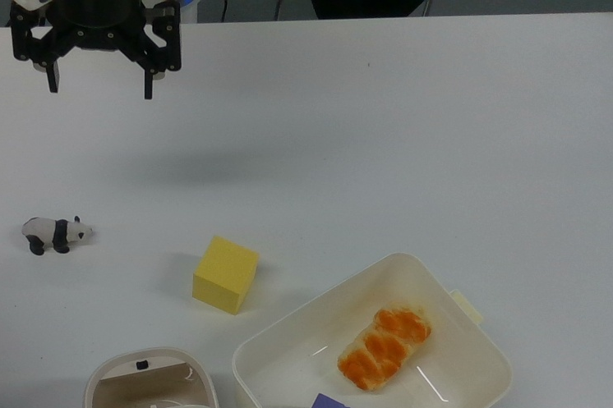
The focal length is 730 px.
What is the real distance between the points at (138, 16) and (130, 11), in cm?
2.1
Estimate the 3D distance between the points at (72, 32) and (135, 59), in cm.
6.1
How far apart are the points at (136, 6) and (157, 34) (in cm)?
3.6
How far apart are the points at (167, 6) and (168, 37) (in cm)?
2.5
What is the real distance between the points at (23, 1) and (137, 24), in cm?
13.3
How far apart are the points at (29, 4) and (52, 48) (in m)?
0.131
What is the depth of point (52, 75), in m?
0.682
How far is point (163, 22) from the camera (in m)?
0.622
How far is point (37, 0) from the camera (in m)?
0.516
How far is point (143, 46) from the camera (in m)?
0.657
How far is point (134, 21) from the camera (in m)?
0.619
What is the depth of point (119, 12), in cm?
58.5
